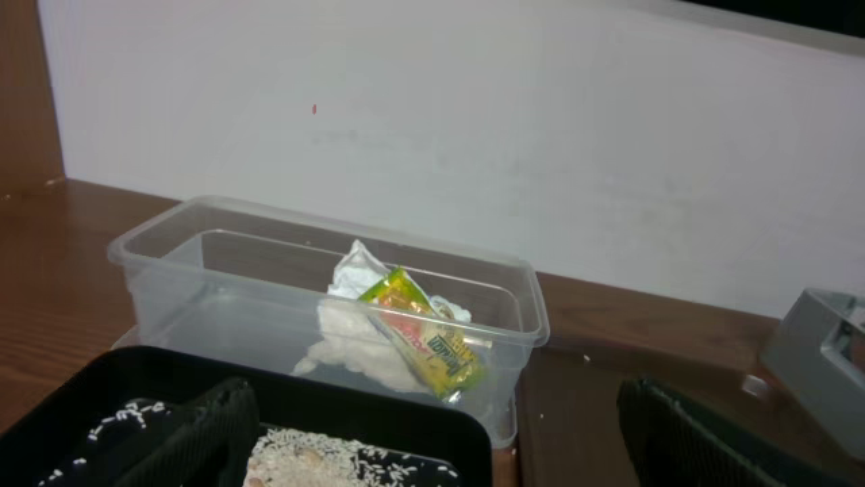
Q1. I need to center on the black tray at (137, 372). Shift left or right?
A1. left

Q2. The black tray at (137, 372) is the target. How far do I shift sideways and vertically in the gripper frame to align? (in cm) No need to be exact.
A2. left by 21 / down by 15

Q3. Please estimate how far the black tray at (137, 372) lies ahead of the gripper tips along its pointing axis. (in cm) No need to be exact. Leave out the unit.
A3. 17

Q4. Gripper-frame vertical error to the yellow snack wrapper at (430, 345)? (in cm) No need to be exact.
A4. down by 13

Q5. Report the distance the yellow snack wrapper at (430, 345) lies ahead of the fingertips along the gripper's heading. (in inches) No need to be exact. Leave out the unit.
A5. 7

